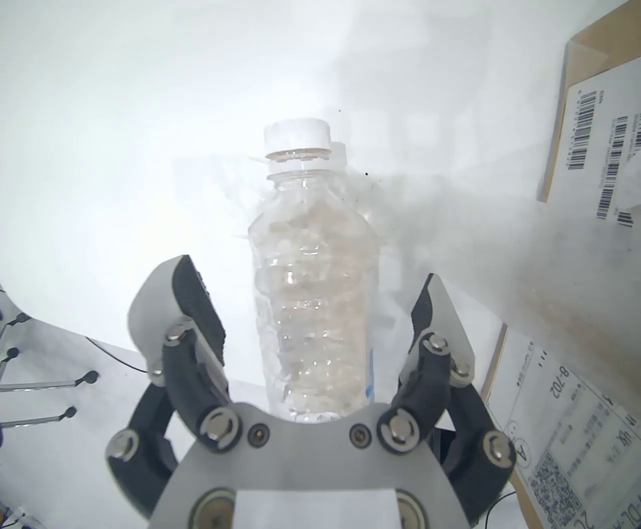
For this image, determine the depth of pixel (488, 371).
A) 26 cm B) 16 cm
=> B
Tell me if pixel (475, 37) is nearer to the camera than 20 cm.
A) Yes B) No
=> A
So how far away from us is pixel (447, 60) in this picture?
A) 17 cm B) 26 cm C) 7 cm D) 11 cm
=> D
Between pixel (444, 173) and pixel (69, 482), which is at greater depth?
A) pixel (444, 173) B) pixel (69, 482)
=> B
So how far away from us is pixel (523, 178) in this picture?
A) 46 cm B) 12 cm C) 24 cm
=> B
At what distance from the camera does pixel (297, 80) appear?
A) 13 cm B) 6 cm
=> A
